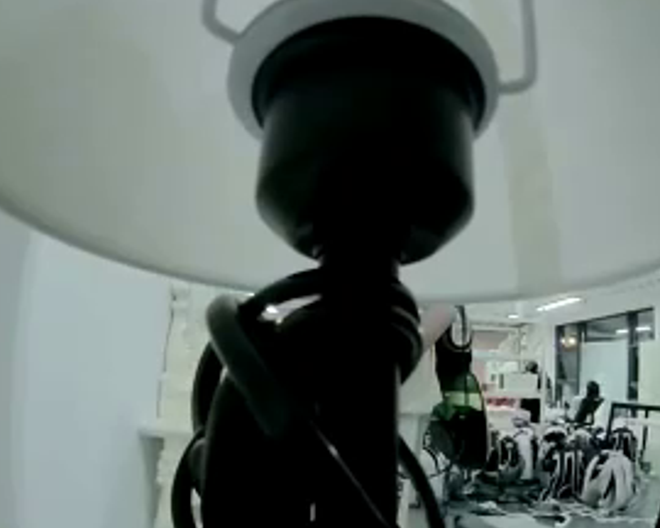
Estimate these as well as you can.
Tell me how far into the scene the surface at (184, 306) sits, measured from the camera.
119.1 cm
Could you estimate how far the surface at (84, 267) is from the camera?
68.6 cm
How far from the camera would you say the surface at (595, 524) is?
168.6 cm
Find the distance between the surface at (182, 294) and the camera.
119.3 cm
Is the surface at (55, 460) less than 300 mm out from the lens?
No
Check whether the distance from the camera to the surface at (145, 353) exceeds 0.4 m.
Yes
